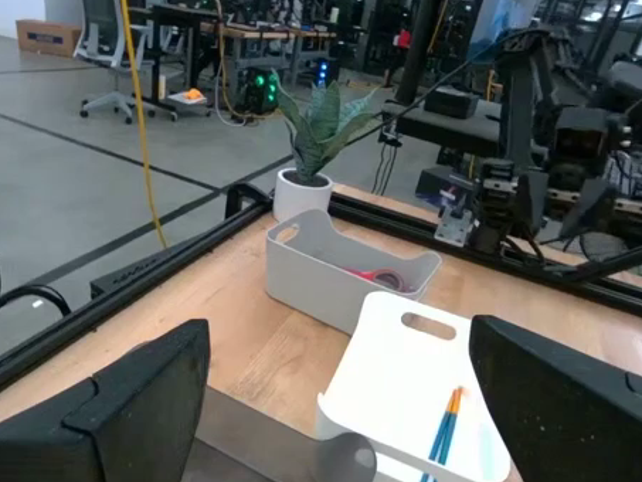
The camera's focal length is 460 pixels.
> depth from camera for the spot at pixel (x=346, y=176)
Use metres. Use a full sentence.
Relative to the camera, the spot at pixel (x=346, y=176) sits at a depth of 3.10 m.
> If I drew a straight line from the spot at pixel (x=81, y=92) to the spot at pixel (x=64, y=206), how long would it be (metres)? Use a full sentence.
The spot at pixel (x=81, y=92) and the spot at pixel (x=64, y=206) sit about 2.69 m from each other.
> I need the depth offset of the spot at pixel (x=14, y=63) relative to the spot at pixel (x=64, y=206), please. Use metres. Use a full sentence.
The depth of the spot at pixel (x=14, y=63) exceeds that of the spot at pixel (x=64, y=206) by 2.58 m.
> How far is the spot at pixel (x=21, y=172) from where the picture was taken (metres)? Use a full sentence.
Along the camera's viewing axis, the spot at pixel (x=21, y=172) is 2.73 m out.
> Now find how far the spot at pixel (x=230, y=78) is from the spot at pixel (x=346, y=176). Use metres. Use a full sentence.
Going straight from the spot at pixel (x=346, y=176) to the spot at pixel (x=230, y=78) covers 2.32 m.
